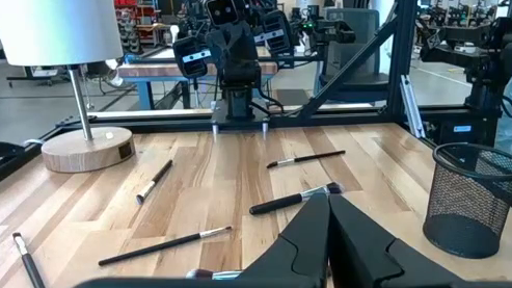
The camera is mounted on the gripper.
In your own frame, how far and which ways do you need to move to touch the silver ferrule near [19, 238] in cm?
32.8cm left, 16.1cm down, 22.1cm forward.

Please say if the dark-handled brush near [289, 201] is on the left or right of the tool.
Left.

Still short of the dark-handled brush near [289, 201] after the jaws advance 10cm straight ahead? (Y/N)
Y.

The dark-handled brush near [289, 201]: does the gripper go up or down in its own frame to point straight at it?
Down.

